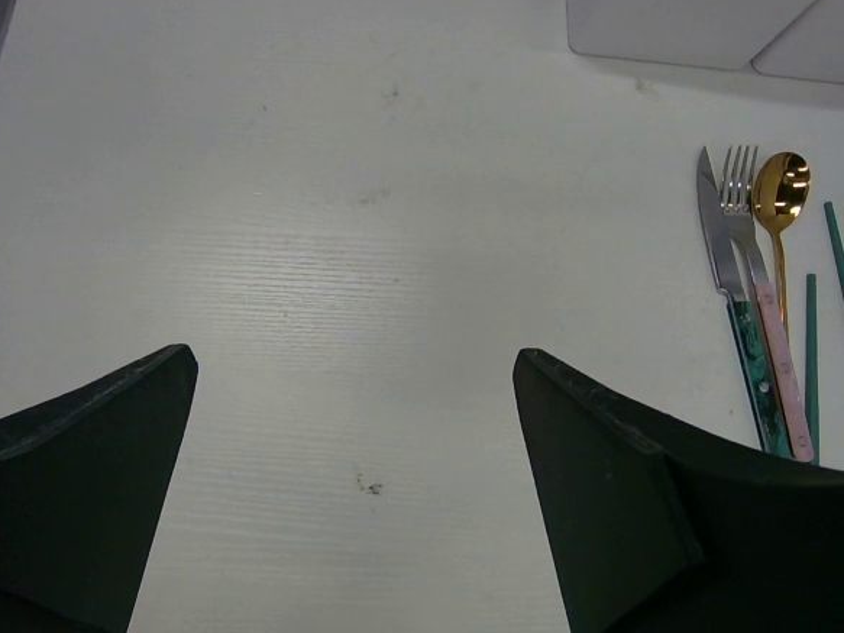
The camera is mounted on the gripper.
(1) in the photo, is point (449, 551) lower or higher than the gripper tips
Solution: lower
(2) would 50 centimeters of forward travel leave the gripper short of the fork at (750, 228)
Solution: no
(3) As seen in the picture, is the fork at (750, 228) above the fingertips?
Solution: yes
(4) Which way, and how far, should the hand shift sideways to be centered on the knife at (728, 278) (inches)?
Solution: 9.6 inches right
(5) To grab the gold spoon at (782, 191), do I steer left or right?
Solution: right
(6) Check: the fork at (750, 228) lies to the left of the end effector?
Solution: no
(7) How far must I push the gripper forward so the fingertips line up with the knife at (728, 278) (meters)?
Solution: 0.169 meters
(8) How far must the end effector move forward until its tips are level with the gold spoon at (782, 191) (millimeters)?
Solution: 219 millimeters
